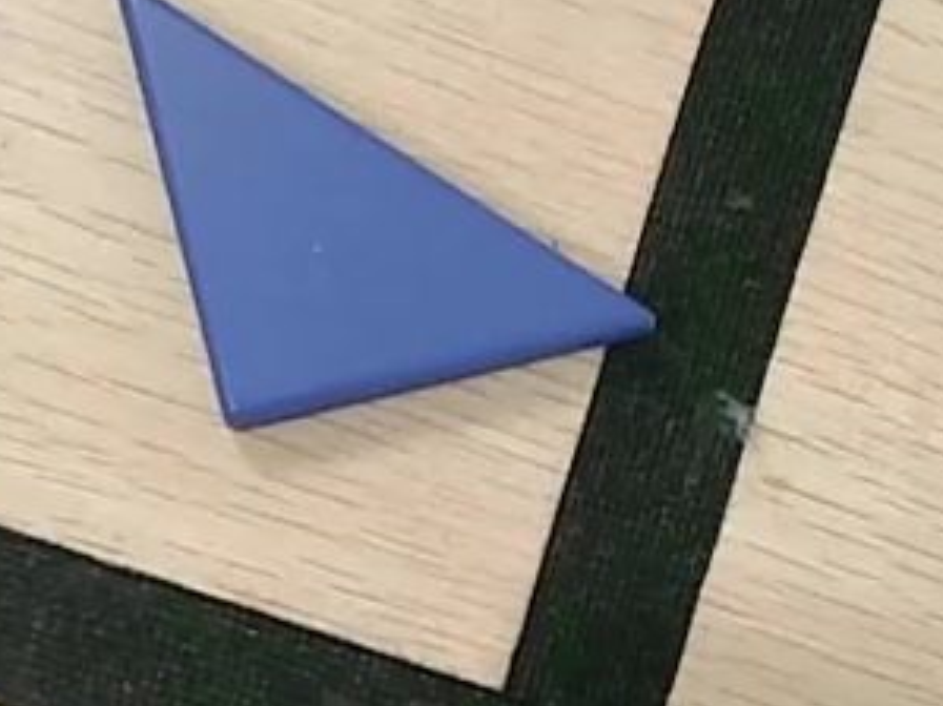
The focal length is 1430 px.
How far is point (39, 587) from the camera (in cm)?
15.4
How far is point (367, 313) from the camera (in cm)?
15.0
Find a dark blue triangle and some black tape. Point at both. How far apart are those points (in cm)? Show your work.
Dark blue triangle: at (335, 247), depth ≈ 15.0 cm
Black tape: at (717, 300), depth ≈ 16.4 cm
Gap across the image ≈ 4.2 cm
Depth gap = 16.4 - 15.0 = 1.4 cm
Straight-line distance = √(gap across the image² + depth gap²) = √(4.2² + 1.4²) = 4.4 cm
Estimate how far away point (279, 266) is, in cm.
14.9
